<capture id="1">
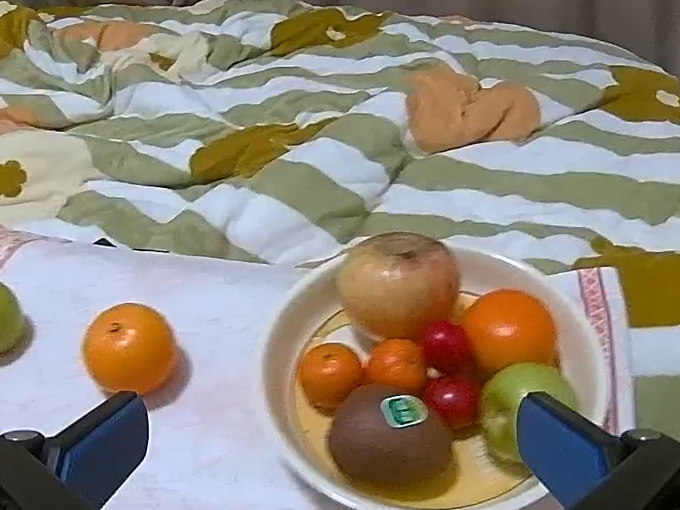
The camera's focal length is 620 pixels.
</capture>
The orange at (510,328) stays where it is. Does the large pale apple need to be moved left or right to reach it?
right
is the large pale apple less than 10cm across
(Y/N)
Y
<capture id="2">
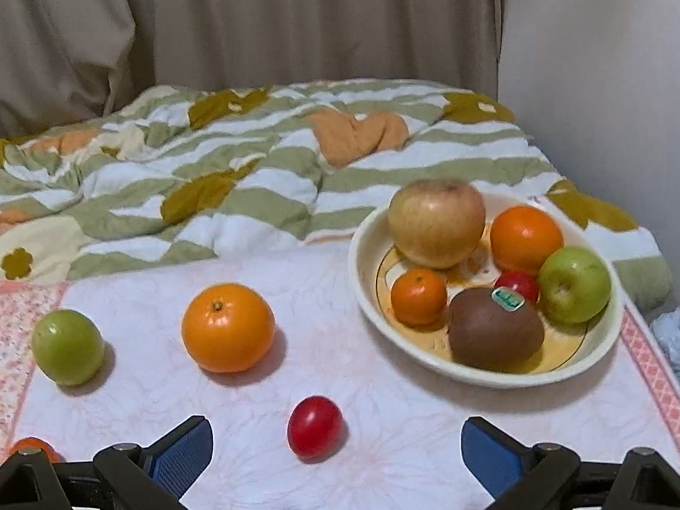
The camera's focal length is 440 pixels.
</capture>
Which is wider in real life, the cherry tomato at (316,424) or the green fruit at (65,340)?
the green fruit
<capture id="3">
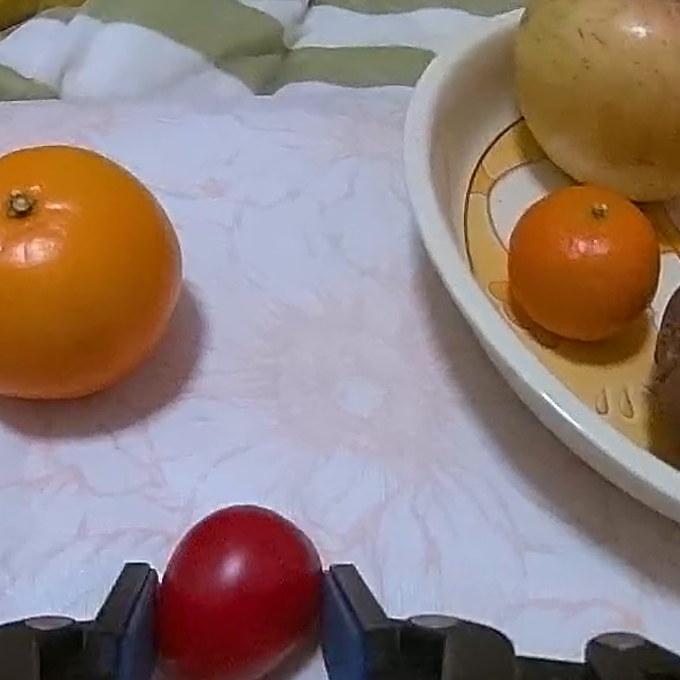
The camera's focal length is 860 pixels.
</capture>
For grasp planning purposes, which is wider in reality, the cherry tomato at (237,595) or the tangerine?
the tangerine
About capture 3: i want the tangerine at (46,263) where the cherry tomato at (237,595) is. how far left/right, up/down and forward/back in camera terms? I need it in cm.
right by 3.8cm; down by 5.6cm; back by 3.7cm
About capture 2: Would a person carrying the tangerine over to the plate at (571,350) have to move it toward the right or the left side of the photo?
right
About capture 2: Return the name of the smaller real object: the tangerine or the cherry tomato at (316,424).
the cherry tomato
